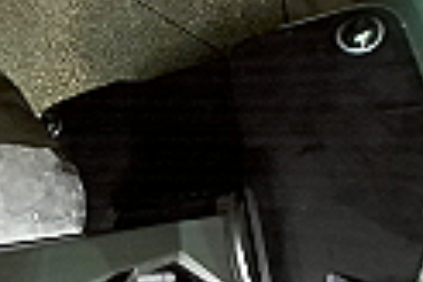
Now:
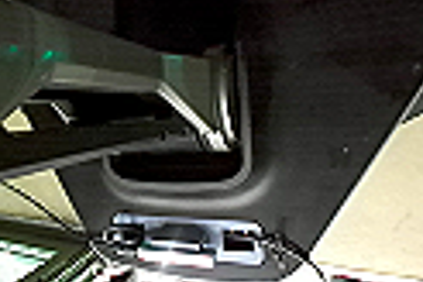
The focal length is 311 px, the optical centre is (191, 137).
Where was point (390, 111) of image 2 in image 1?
[412, 254]
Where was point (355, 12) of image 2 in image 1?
[354, 158]
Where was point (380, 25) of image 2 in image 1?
[380, 171]
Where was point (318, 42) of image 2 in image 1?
[324, 187]
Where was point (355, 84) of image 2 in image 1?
[368, 227]
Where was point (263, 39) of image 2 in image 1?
[271, 184]
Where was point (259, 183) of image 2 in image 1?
out of view
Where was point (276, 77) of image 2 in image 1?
[289, 220]
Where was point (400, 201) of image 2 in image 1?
out of view
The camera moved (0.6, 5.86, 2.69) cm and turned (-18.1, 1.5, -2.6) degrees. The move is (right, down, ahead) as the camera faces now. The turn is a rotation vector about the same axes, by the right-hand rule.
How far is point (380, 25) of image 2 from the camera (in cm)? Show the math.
Match in image 1: (380, 171)
Lens distortion: small
With the camera's turn undone = (380, 171) rotated by (18.1, -1.5, 2.6) degrees = (372, 80)
Shift in y = 80 - 25 = 55 px
Pixels from centre = 80 - 137 = -57 px
Depth = (focal length × move down - pixels from centre × move ahead) / shift = (311 × 5.86 - (-57) × 2.69) / 55 = (1822.46 - (-153.33)) / 55 = 1975.79 / 55 = 35.9 cm
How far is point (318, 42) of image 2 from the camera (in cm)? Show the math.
Match in image 1: (324, 187)
Lens distortion: small
With the camera's turn undone = (324, 187) rotated by (18.1, -1.5, 2.6) degrees = (314, 94)
Shift in y = 94 - 42 = 52 px
Pixels from centre = 94 - 137 = -43 px
Depth = (focal length × move down - pixels from centre × move ahead) / shift = (311 × 5.86 - (-43) × 2.69) / 52 = (1822.46 - (-115.67)) / 52 = 1938.13 / 52 = 37.3 cm
